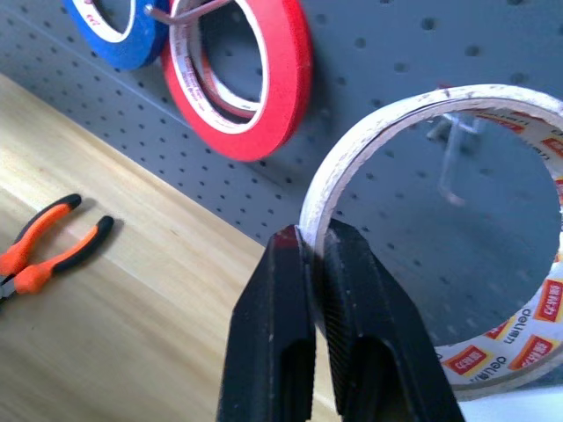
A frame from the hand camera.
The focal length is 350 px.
Which of point [156, 311] and the tape at [493, 356] is the camera farther from?
1) point [156, 311] 2) the tape at [493, 356]
Answer:
1)
Tell me how far it is between point [213, 201] and the tape at [493, 356].
1) 17.0 centimetres 2) 10.0 centimetres 3) 49.9 centimetres 4) 29.2 centimetres
Answer:
4)
Okay, point [468, 350] versus point [213, 201]: which one's closer to the camera?
1) point [468, 350] 2) point [213, 201]
Answer:
1)
Please verify whether the lens is less than 26 centimetres from point [82, 165].
1) No 2) Yes
Answer:
1)
Now determine: point [516, 94] or point [112, 183], which is farther from the camera?
1) point [516, 94] 2) point [112, 183]
Answer:
2)
the depth at point [434, 36]?
1) 9.7 centimetres 2) 16.3 centimetres 3) 27.5 centimetres 4) 46.2 centimetres
Answer:
2)
